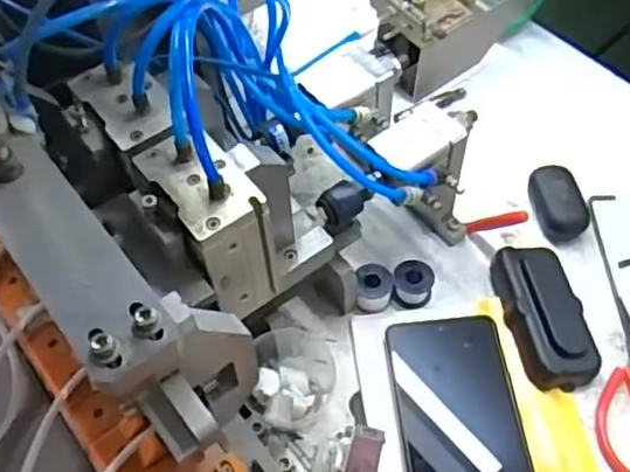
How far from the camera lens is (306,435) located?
0.485 m

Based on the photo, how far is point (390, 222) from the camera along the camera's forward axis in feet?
1.915

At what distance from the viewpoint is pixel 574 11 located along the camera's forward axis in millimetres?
1993

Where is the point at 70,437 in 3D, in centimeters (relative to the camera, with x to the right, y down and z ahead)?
(-12.5, 10.3, 36.7)

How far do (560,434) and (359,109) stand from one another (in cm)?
26.1

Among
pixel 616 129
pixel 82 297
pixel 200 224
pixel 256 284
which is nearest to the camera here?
pixel 82 297

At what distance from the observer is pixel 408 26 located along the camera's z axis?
0.593 m

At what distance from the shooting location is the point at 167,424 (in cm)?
32.5

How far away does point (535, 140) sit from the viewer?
2.037ft

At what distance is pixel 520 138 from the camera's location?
2.054 feet

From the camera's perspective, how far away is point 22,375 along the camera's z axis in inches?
15.18

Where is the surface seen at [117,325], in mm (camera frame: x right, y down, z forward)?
(-83, 38, 302)

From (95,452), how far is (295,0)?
528mm

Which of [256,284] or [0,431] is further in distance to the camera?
[256,284]

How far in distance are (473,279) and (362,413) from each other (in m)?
0.136

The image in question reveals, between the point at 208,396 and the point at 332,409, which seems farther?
the point at 332,409

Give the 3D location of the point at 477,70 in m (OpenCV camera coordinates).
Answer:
(0.151, -0.154, 0.672)

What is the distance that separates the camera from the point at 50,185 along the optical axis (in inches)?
13.75

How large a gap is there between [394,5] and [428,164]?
0.590 ft

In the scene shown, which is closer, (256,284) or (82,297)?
(82,297)

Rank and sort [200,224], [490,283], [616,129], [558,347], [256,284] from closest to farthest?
[200,224] < [256,284] < [558,347] < [490,283] < [616,129]

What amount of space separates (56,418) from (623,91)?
545 mm

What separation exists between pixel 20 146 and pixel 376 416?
0.282 meters
